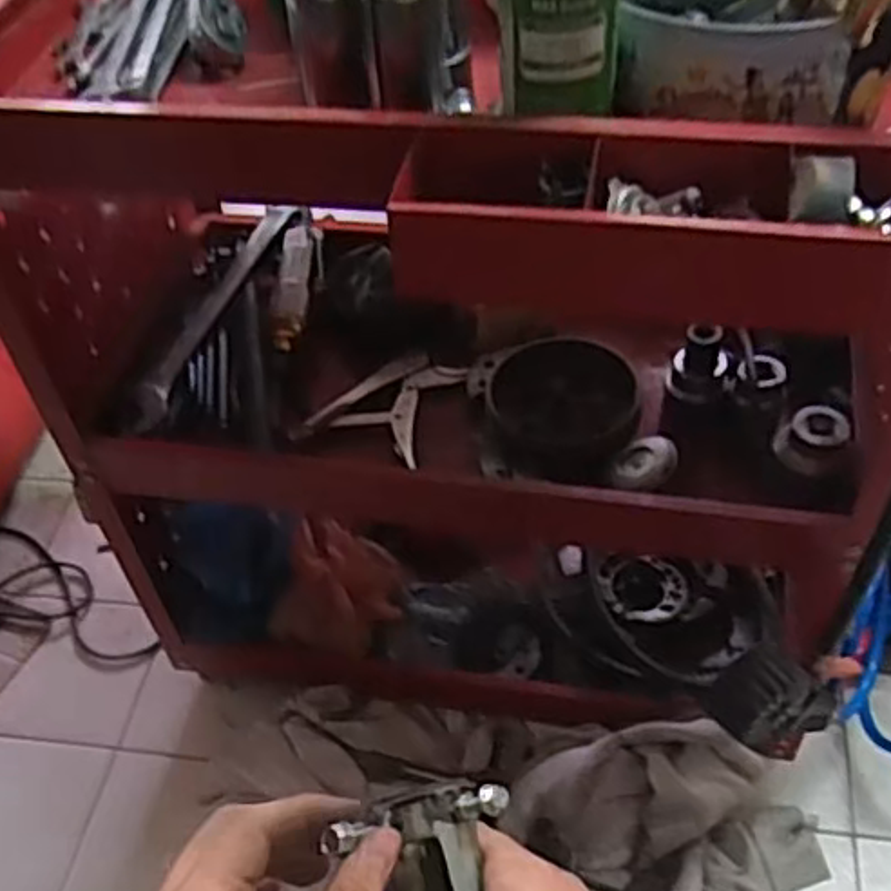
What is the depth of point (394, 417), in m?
0.93
